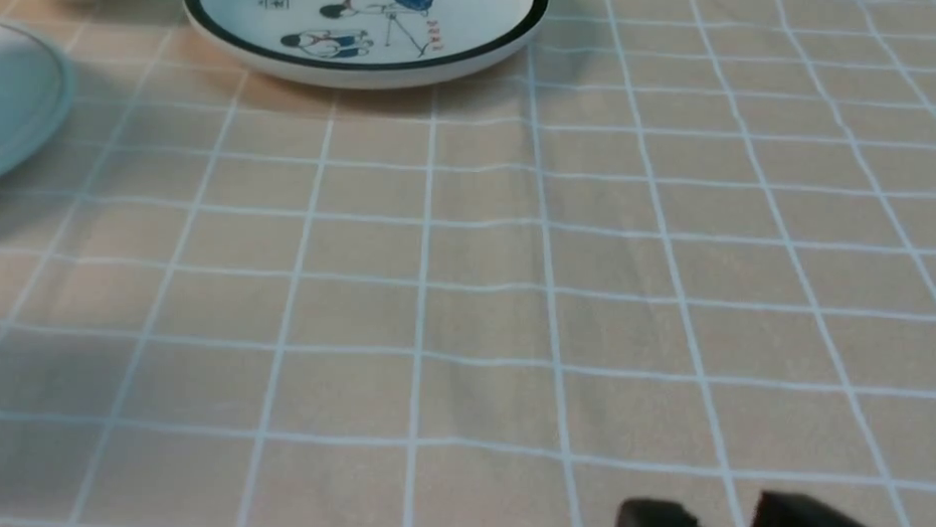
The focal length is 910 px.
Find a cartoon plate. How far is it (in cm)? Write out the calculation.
Pixel: (333, 16)
Edges: (190, 18), (541, 18)
Size in the image = 541 − 190 = 351 px
Actual size ≈ 17.6 cm
Depth = focal length × actual size ÷ size in the image = 910 × 17.6 ÷ 351 = 45.6 cm
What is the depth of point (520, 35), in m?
0.446
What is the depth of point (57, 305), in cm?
33.0
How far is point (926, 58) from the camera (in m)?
0.485
